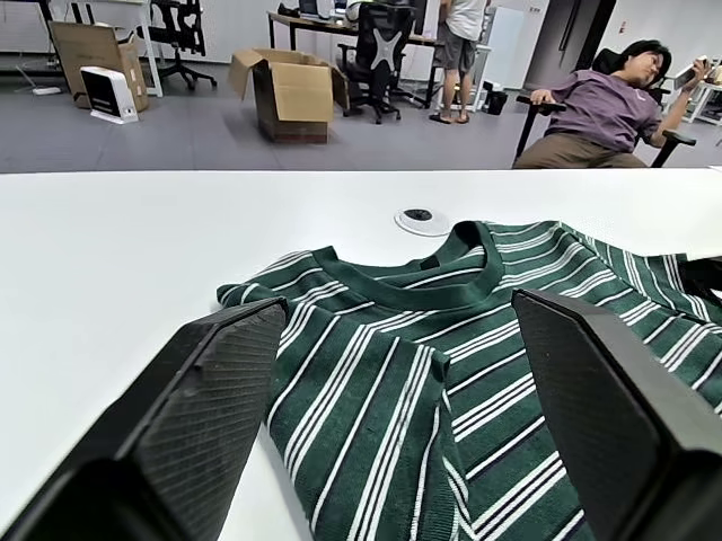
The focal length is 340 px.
point [675, 316] z-depth: 10.7 inches
farther from camera (point [106, 183] vs point [58, 320]): Point [106, 183]
line length point [170, 242] to point [106, 183]: 5.3 inches
